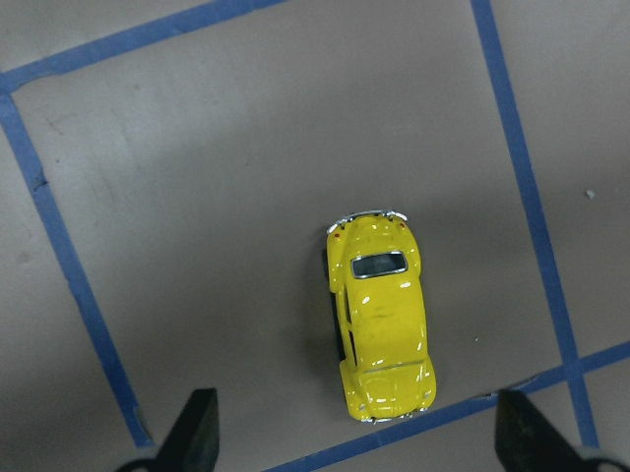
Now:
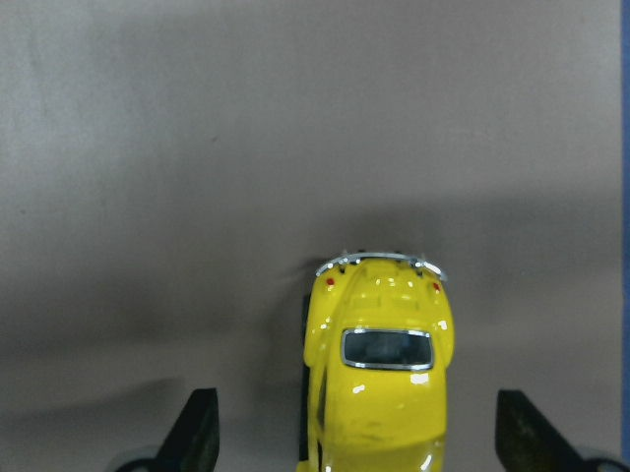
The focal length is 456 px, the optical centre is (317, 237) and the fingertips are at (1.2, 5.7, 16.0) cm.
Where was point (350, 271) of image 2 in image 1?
[348, 227]
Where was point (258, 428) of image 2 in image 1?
[309, 344]
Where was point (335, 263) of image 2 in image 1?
[337, 223]
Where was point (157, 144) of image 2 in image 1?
[208, 174]
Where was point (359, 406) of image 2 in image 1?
[368, 300]
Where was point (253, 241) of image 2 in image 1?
[282, 222]
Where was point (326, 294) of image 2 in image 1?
[336, 243]
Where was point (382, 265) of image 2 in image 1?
[366, 219]
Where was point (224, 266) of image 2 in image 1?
[267, 243]
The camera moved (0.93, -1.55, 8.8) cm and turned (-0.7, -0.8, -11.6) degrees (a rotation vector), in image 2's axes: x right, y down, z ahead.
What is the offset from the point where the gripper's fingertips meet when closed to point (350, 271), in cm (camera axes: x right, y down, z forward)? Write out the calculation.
In image 1: (348, 227)
Lens distortion: small
Corrected for the turn = (348, 227) rotated by (0.7, 0.8, 11.6) degrees = (356, 229)
Shift in y = 229 - 271 = -42 px
Pixels from centre = 229 - 237 = -8 px
Depth = (focal length · move down - pixels from centre · move ahead) / shift = (456 · (-1.55) - (-8) · 8.8) / (-42) = (-706.8 - (-70.4)) / (-42) = -636.4 / (-42) = 15.2 cm
Right of the camera = (x - centre x) · depth / focal length = (350 - 317) · 15.2 / 456 = 1.1 cm
Down from the camera = (y - centre y) · depth / focal length = (271 - 237) · 15.2 / 456 = 1.1 cm
Offset = (right, down, depth) - fingertips = (1.1, 1.1, 15.2) - (1.2, 5.7, 16.0) = (-0.1, -4.6, -0.8) cm
If I closed now, would that point be between the fingertips? no
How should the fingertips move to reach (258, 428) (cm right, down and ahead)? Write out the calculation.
In image 1: (309, 344)
Lens distortion: small
Corrected for the turn = (309, 344) rotated by (0.7, 0.8, 11.6) degrees = (295, 335)
Shift in y = 335 - 428 = -93 px
Pixels from centre = 335 - 237 = 98 px
Depth = (focal length · move down - pixels from centre · move ahead) / shift = (456 · (-1.55) - 98 · 8.8) / (-93) = (-706.8 - 862.4) / (-93) = -1569.2 / (-93) = 16.9 cm
Right of the camera = (x - centre x) · depth / focal length = (258 - 317) · 16.9 / 456 = -2.2 cm
Down from the camera = (y - centre y) · depth / focal length = (428 - 237) · 16.9 / 456 = 7.1 cm
Offset = (right, down, depth) - fingertips = (-2.2, 7.1, 16.9) - (1.2, 5.7, 16.0) = (-3.4, 1.4, 0.9) cm
If I closed now, would that point be between the fingertips? maybe
